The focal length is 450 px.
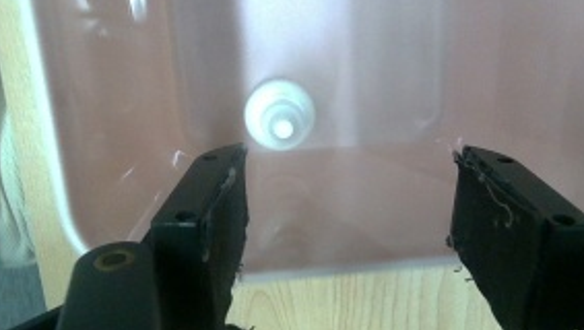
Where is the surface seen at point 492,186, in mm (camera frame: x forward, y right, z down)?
(87, 40, 4)

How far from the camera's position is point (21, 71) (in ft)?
0.754

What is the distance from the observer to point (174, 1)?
21.9cm

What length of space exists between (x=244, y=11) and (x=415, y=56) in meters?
0.091

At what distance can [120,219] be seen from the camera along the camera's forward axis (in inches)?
5.51

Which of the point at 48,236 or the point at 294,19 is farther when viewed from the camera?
the point at 48,236

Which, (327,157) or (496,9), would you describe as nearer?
(496,9)

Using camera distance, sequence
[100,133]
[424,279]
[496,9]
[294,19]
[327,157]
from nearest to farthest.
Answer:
[100,133] < [496,9] < [294,19] < [327,157] < [424,279]

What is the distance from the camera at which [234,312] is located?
0.898 feet

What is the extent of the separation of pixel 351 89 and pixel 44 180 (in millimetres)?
173

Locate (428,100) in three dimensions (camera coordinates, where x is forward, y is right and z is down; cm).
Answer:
(23.9, 7.3, -3.5)

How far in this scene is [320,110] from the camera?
0.782ft

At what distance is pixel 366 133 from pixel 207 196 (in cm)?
17.2

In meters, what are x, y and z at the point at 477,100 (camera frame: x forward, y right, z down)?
(0.216, 0.091, -0.032)

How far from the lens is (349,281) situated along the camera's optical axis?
272 mm

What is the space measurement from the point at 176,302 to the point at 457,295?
24.3 centimetres

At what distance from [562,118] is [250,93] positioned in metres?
0.143

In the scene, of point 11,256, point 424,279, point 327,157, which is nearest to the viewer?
point 327,157

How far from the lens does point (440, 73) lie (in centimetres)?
23.4

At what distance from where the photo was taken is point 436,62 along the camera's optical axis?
233mm

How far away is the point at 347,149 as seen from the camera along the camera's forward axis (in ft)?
0.804

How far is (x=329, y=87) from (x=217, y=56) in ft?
0.195

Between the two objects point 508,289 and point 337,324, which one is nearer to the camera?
point 508,289
